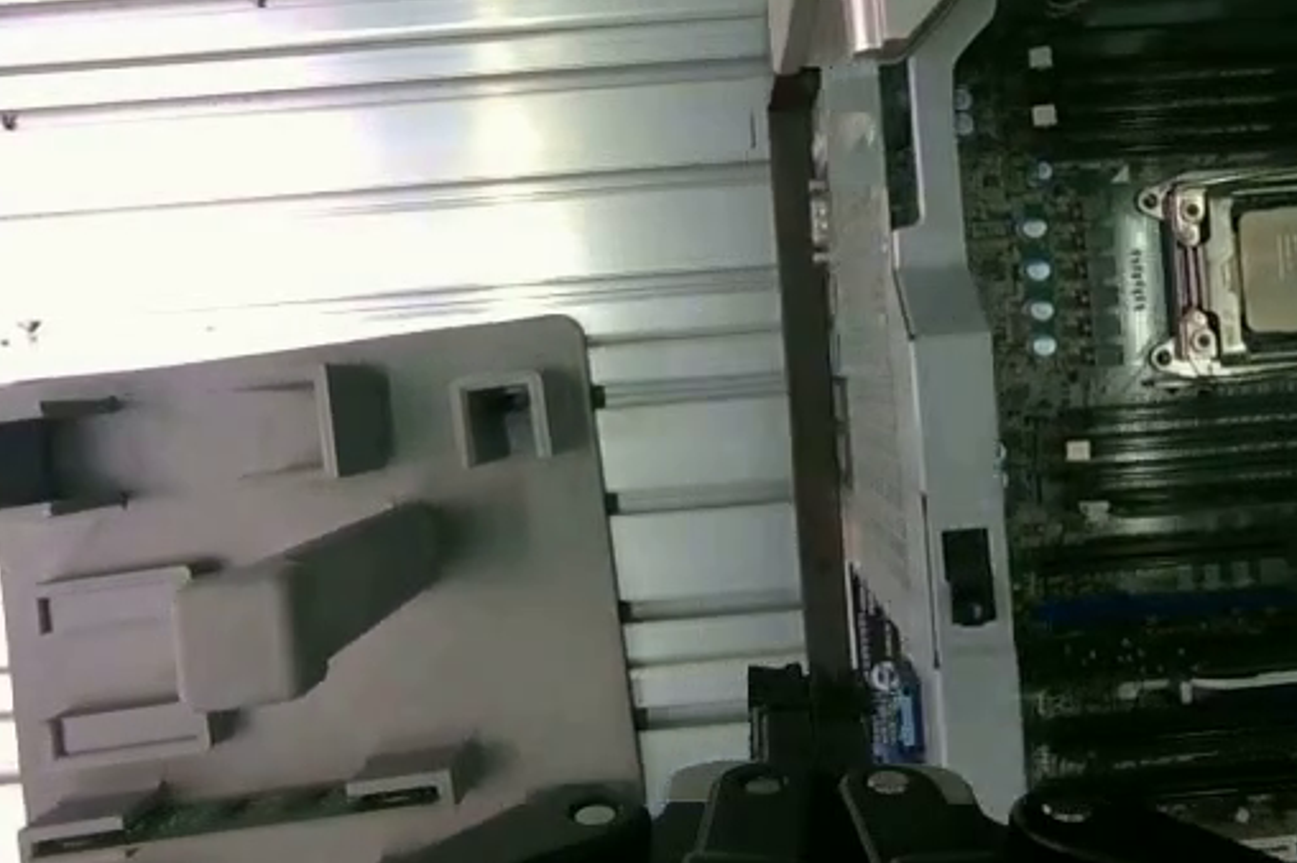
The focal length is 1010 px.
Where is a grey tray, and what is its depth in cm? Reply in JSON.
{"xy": [532, 547], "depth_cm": 36.2}
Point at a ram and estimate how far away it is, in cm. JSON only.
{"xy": [266, 813], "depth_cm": 34.8}
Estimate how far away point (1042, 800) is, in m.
0.113
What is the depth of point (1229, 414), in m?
0.357
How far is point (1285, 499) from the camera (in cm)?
35.8
